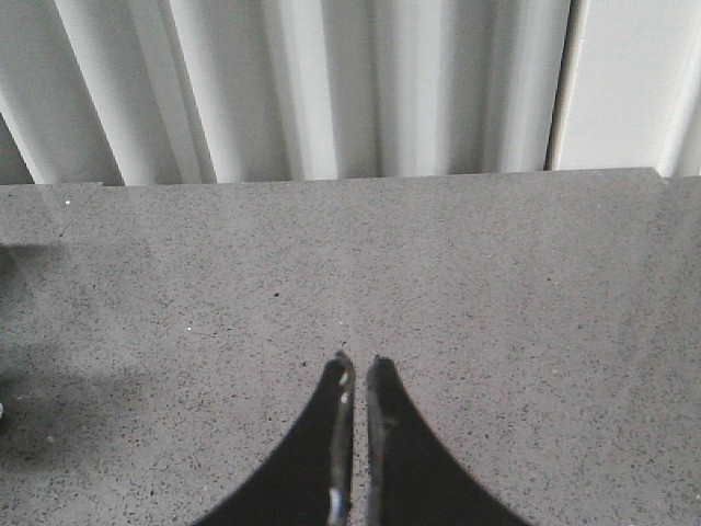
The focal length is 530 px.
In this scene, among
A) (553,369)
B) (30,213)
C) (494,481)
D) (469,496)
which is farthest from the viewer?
(30,213)

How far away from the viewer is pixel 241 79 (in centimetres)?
62.1

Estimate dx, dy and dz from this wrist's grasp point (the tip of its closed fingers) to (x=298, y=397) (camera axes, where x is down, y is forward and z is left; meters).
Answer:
(0.080, 0.293, 0.044)

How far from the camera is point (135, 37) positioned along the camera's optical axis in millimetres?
611

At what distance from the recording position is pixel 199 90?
0.630 metres

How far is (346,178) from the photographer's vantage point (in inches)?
26.92

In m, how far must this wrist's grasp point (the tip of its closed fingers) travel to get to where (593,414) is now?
0.321

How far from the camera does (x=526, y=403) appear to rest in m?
0.390

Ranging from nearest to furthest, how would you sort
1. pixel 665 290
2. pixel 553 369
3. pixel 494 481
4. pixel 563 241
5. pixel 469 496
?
pixel 469 496
pixel 494 481
pixel 553 369
pixel 665 290
pixel 563 241

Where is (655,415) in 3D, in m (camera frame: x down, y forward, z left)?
(0.114, 0.375, -0.208)

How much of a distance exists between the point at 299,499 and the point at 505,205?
21.95 inches

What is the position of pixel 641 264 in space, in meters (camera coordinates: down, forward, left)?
(0.012, 0.497, -0.264)

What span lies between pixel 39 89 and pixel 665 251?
713 millimetres

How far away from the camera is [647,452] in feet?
1.162

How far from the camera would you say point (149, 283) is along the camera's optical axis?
1.745 feet

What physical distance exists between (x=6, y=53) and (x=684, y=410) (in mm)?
759

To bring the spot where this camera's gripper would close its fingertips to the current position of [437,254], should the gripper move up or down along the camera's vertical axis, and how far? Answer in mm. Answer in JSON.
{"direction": "up", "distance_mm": 29}

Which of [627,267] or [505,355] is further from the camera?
[627,267]

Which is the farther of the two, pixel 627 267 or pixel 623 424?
pixel 627 267

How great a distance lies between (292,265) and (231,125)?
0.724ft

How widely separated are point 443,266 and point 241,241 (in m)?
0.216

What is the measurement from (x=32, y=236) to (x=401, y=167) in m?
0.441

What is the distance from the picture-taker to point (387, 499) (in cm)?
6.6

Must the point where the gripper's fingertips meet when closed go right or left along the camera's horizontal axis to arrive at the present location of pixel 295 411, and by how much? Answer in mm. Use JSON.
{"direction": "left", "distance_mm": 45}

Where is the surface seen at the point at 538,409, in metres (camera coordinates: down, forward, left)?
(0.113, 0.386, -0.131)

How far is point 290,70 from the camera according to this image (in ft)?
2.013

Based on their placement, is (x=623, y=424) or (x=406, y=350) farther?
(x=406, y=350)
